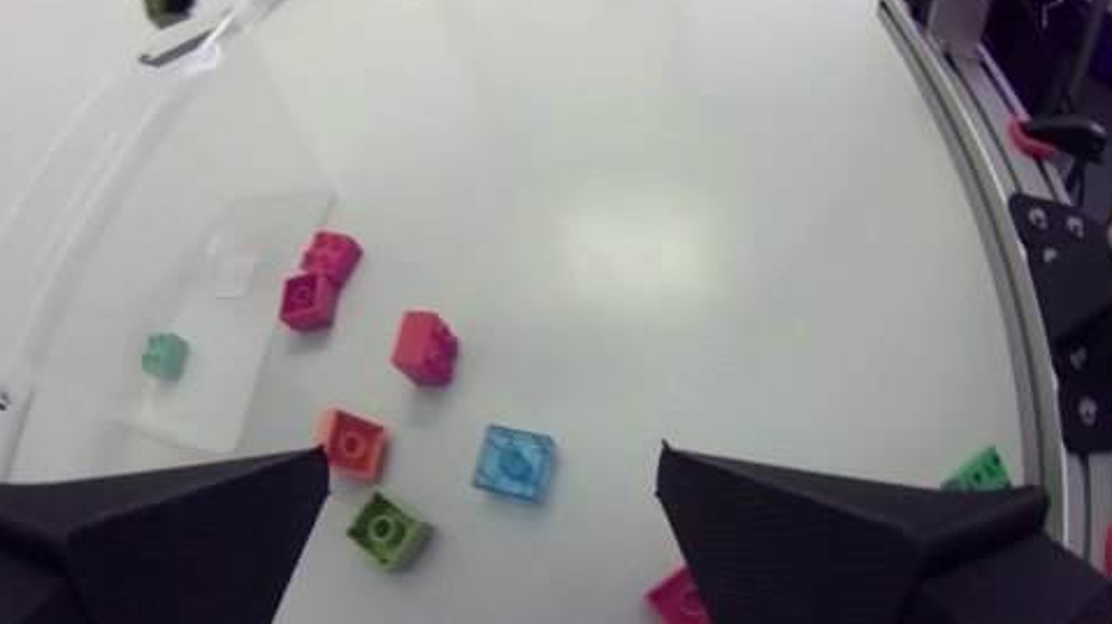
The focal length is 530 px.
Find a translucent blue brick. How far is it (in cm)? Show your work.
Pixel: (516, 460)
Edges: (480, 454), (551, 471)
Size in pixels = sqrt((551 - 480)**2 + (471 - 454)**2) = 73 px
Real size ~ 3.5 cm
Depth = focal length * real size / size in pixels = 530 * 3.5 / 73 = 25.4 cm
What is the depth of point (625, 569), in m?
0.222
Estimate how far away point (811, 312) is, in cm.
25.1
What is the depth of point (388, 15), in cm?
55.7
